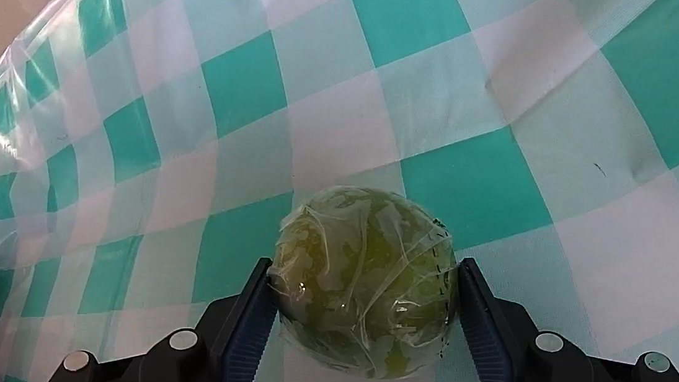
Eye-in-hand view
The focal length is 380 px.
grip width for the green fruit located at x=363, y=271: 52 mm
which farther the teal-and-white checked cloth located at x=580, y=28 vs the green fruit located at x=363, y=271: The teal-and-white checked cloth
